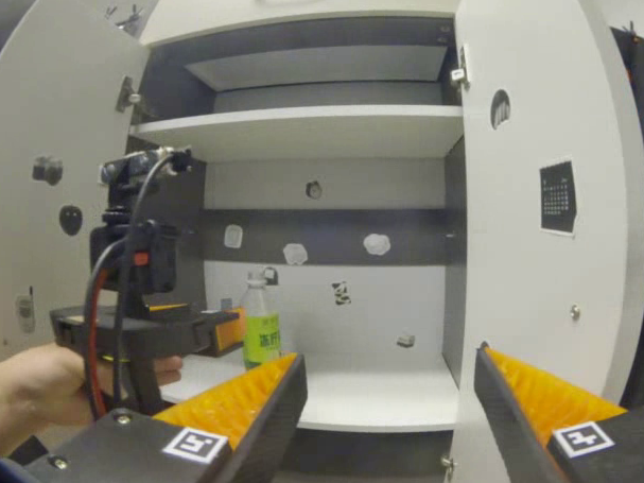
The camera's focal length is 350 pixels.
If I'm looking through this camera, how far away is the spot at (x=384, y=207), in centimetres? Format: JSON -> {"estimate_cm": 61.0}
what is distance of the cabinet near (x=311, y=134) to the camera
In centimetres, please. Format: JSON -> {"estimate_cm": 45.9}
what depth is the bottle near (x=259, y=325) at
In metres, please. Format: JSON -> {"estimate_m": 0.494}
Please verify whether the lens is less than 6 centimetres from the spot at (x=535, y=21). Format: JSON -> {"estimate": false}
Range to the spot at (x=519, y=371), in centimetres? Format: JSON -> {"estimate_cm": 11.2}
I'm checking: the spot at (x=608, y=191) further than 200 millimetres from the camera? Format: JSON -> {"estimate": false}
